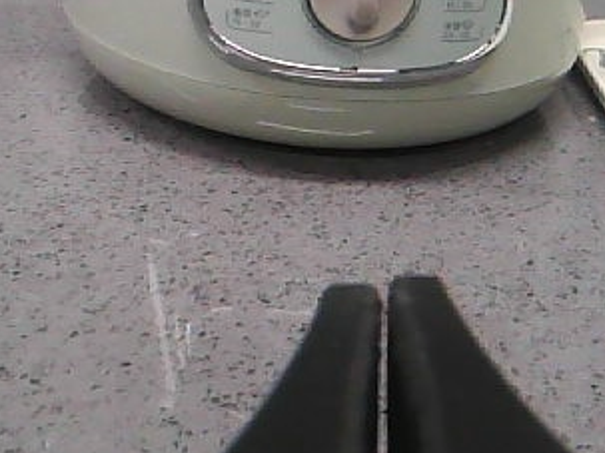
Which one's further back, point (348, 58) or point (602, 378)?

Point (348, 58)

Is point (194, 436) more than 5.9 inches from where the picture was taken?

Yes

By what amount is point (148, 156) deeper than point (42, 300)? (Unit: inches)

About 3.3 inches

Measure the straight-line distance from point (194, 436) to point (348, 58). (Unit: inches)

About 5.9 inches

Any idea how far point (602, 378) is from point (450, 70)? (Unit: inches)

About 5.0 inches

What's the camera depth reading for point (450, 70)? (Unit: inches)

About 14.4 inches

